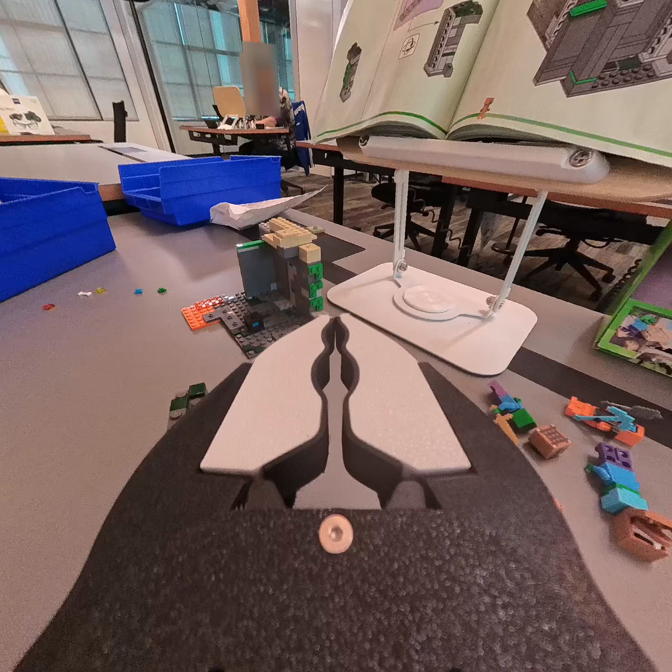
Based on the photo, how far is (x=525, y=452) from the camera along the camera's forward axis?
20.4 centimetres

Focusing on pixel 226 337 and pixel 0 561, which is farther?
pixel 226 337

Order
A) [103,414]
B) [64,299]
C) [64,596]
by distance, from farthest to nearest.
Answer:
[64,299] → [103,414] → [64,596]

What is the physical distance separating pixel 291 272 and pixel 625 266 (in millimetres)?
2970

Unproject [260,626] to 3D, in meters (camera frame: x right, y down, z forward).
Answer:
(-0.011, 0.041, 0.040)

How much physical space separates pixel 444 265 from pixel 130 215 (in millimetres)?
704

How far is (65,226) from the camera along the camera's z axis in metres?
0.402

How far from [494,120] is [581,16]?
66 millimetres

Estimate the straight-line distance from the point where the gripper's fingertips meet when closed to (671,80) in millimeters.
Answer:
233

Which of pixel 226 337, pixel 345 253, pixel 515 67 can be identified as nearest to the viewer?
pixel 515 67

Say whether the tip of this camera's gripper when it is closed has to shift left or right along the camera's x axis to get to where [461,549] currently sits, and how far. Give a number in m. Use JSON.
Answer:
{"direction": "right", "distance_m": 0.021}

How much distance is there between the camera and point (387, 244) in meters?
0.538

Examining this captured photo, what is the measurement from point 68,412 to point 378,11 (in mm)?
460

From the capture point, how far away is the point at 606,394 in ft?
0.818

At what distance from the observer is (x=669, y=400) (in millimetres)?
245

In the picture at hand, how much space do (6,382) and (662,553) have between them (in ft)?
1.564

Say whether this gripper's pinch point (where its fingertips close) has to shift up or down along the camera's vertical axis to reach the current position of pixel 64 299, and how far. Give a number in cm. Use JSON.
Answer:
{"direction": "up", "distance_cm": 3.8}

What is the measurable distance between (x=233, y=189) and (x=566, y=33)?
0.578 meters

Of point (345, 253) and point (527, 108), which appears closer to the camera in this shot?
point (527, 108)

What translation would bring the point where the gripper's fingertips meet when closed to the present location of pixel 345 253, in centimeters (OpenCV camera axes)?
(1.7, -13.6, 35.2)

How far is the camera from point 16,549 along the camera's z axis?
0.504 ft

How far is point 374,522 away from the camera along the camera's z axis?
51mm

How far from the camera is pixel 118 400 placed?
0.235 m

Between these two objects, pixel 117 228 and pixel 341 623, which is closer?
pixel 341 623

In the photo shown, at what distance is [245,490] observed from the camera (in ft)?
0.198

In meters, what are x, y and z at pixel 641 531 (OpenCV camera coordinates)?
(0.168, 0.108, 0.155)

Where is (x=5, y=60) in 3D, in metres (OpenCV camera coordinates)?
(-5.149, -4.294, 4.386)
